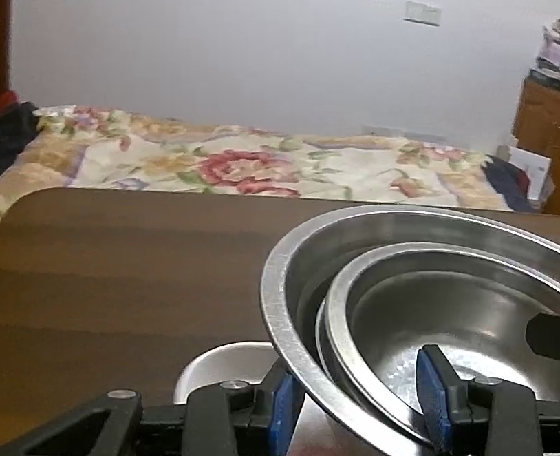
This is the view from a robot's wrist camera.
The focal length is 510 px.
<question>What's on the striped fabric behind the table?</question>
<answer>It's floral, not striped.</answer>
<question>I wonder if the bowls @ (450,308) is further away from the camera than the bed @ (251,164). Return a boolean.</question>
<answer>false</answer>
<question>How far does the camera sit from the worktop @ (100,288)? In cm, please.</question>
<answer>37 centimetres</answer>
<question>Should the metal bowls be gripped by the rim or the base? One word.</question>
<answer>Rim</answer>
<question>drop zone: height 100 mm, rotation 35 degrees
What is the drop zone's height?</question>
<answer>The drop zone's height is 100 mm.</answer>
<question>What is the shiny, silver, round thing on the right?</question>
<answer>It is a metal bowl with another one nested inside it.</answer>
